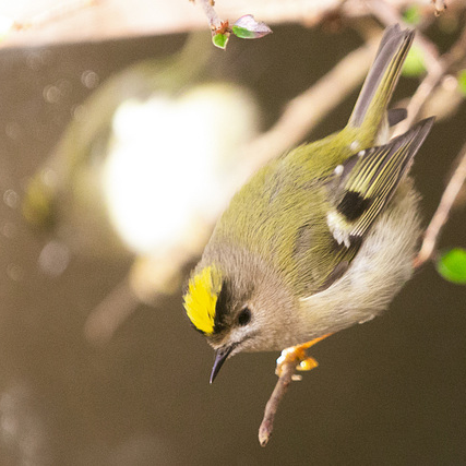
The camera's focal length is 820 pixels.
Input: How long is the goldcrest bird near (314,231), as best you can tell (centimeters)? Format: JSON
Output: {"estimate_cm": 8.6}
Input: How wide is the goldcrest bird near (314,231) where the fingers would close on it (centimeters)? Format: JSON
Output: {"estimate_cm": 3.9}
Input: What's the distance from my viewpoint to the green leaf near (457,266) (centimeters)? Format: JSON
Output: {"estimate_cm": 19.1}
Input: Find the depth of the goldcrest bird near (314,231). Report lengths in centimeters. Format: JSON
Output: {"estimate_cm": 17.4}
